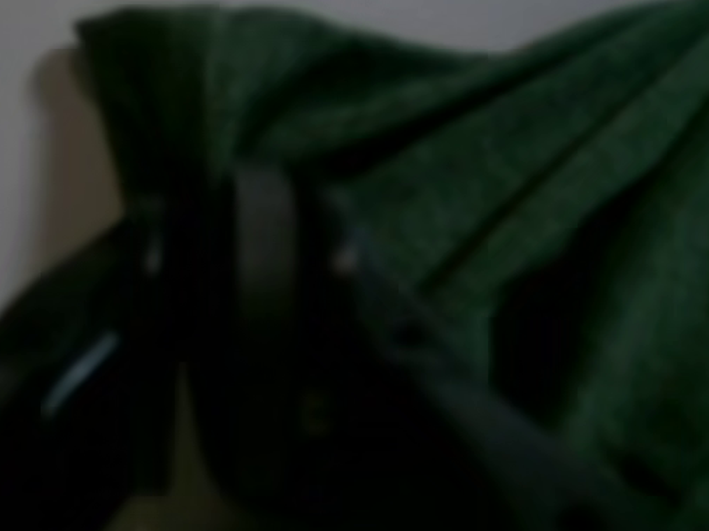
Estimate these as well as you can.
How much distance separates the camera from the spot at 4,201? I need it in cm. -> approx. 10.2 cm
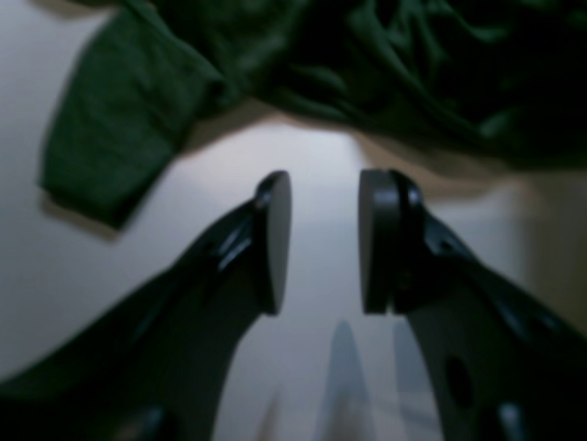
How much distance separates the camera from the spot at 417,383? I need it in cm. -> approx. 14.0 cm
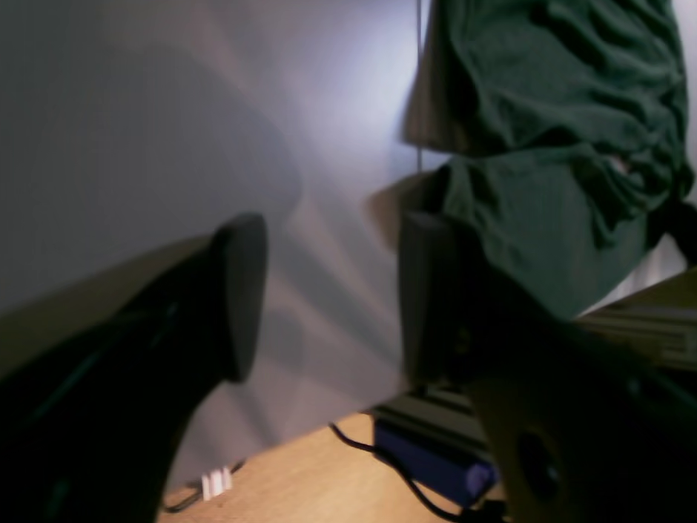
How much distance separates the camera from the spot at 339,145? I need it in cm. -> approx. 14.8 cm
